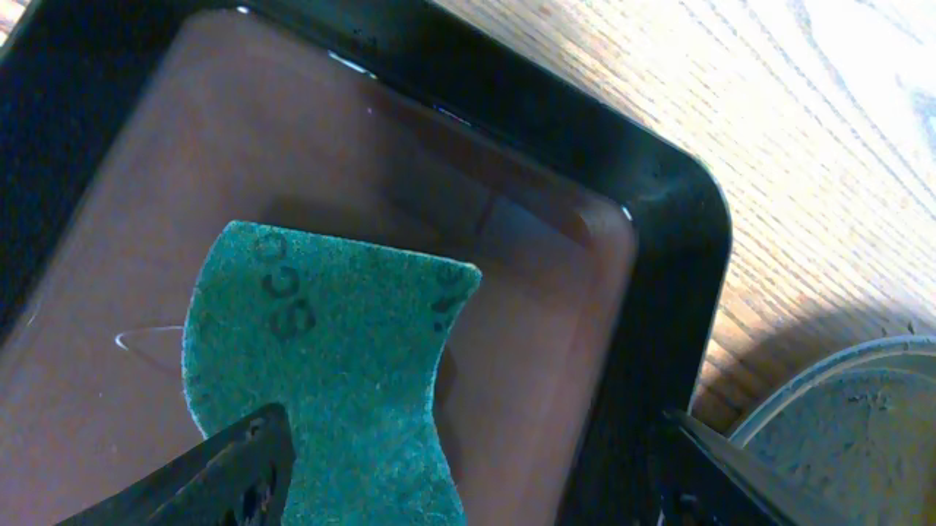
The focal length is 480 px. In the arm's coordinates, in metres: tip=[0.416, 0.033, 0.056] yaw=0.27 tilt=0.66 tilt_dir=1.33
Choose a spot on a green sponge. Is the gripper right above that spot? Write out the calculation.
Green sponge: at (323, 311)
Going straight down, the gripper lands at: (418, 399)
Offset right in the picture ≈ -0.027 m
Offset up in the picture ≈ 0.024 m
Picture right, in the arm's axes = (cos(yaw), sin(yaw)) = (cos(0.27), sin(0.27)) = (0.964, 0.267)
Picture up, in the arm's axes = (-sin(yaw), cos(yaw)) = (-0.267, 0.964)
Move = offset right * picture right + offset up * picture up = -0.027 * (0.964, 0.267) + 0.024 * (-0.267, 0.964) = (-0.032, 0.016) m
Goal = tip + move = (0.416, 0.033) + (-0.032, 0.016) = (0.384, 0.049) m
Length of the move = sqrt((-0.032)^2 + 0.016^2) = 0.036 m
Lined up (within 0.02 m)? 0.036 >= 0.02, so no
